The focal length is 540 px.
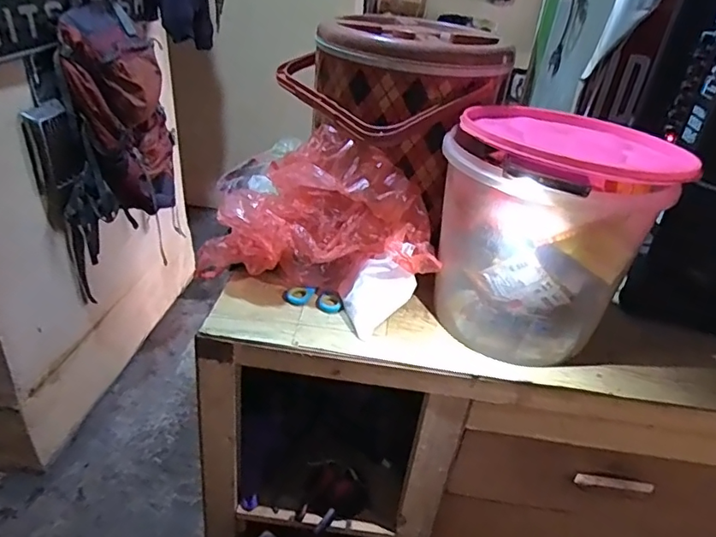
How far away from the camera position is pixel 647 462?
718 mm

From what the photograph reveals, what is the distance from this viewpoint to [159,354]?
2111 mm

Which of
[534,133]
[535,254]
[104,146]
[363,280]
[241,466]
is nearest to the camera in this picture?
[535,254]

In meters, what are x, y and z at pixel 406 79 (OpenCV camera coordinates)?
(0.059, -0.231, 0.654)

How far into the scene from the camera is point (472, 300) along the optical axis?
63.4 centimetres

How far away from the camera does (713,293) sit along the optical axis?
0.696 meters

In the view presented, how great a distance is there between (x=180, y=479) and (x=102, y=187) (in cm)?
91.4

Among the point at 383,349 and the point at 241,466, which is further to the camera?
the point at 241,466

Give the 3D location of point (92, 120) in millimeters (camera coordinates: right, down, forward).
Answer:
(-716, -398, 1461)

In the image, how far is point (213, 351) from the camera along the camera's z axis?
0.648 meters

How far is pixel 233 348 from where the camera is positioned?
2.083 feet

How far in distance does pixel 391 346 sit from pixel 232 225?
0.818ft

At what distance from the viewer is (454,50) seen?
684 mm

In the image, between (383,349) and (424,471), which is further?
(424,471)

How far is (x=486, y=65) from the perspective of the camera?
0.696 metres

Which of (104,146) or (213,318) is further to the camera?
(104,146)

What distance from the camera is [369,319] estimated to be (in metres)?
0.673

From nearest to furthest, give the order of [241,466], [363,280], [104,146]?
[363,280]
[241,466]
[104,146]

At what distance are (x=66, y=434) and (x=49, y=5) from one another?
1257 mm

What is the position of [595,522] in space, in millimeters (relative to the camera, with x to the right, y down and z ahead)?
(356, 381, 800)

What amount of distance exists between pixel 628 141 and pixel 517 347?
28.1cm

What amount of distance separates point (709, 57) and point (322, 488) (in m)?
0.803

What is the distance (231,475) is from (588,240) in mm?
563
